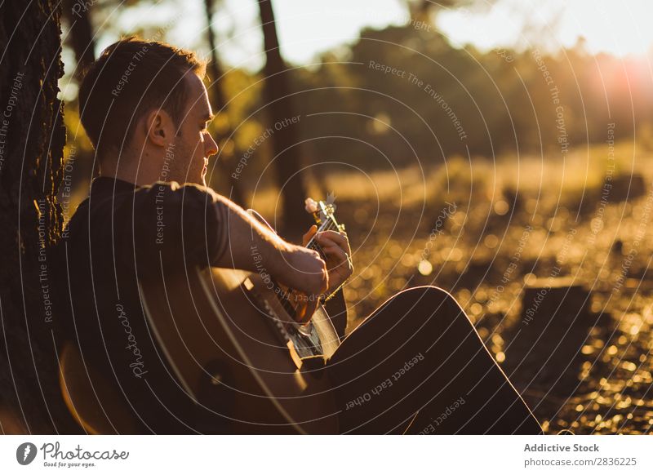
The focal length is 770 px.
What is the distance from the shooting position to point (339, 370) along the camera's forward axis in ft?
8.84

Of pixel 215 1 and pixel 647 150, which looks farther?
pixel 647 150

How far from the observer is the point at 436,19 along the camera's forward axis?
14.5 meters

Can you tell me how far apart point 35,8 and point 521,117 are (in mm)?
44823

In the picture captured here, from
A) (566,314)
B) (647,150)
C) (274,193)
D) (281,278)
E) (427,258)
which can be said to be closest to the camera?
(281,278)

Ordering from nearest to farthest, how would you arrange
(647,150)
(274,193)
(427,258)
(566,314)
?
(566,314), (427,258), (274,193), (647,150)

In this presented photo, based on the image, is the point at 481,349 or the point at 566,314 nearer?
the point at 481,349

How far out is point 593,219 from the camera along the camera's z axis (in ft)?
39.3

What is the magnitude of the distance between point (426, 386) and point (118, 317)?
1093 mm

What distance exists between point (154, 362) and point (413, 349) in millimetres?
900

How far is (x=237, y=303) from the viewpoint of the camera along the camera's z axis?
2473 millimetres

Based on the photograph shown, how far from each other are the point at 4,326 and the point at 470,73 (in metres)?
46.7

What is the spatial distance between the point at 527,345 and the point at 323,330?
9.08 ft

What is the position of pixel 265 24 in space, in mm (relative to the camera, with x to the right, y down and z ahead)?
(-633, -2213, 7984)

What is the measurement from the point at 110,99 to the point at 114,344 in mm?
811

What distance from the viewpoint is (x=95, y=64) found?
2654mm

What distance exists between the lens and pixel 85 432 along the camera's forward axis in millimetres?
2934

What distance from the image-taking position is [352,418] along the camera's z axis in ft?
9.01

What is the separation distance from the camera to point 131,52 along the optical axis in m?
2.57

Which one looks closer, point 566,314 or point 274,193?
point 566,314

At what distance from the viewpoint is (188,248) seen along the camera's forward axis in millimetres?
2225

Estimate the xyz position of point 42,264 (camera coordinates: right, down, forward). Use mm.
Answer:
(-1019, 98, 2748)

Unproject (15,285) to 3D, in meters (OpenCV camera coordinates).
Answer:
(-1.10, 0.17, 2.72)
